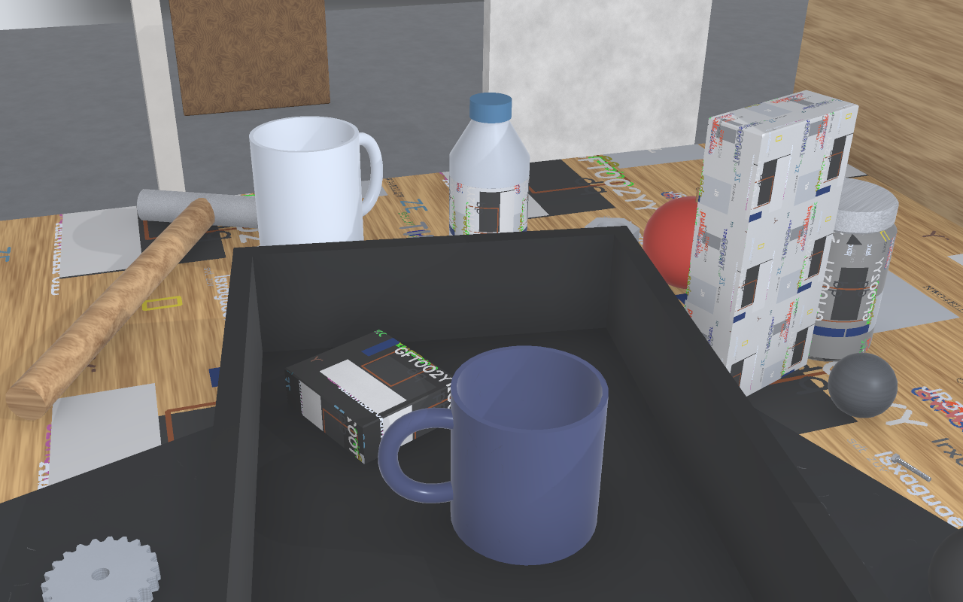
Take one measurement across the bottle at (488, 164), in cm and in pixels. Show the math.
Actual size ~ 5.7 cm
Endpoints: (449, 164), (529, 164)
Apparent size = 529 - 449 = 80 px
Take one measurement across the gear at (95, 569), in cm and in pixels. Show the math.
Actual size ~ 5.0 cm
Endpoints: (53, 569), (159, 569)
Apparent size = 159 - 53 = 106 px
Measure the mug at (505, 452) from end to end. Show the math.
Actual size ~ 10.8 cm
Endpoints: (380, 441), (602, 462)
Apparent size = sqrt((602 - 380)**2 + (462 - 441)**2) = 223 px
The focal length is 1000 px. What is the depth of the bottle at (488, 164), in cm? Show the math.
Depth = focal length * actual size / apparent size = 1000 * 5.7 / 80 = 71.2 cm
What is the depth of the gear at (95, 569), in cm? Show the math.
Depth = focal length * actual size / apparent size = 1000 * 5.0 / 106 = 47.2 cm
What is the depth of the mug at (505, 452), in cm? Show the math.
Depth = focal length * actual size / apparent size = 1000 * 10.8 / 223 = 48.4 cm
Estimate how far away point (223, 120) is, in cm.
340.1
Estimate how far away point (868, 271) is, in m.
0.636
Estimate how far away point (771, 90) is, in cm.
379.7
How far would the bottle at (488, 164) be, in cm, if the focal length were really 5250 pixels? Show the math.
Depth = focal length * actual size / apparent size = 5250 * 5.7 / 80 = 374.1 cm
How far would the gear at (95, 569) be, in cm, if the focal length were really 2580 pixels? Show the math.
Depth = focal length * actual size / apparent size = 2580 * 5.0 / 106 = 121.7 cm
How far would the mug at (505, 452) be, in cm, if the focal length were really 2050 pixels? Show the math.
Depth = focal length * actual size / apparent size = 2050 * 10.8 / 223 = 99.3 cm
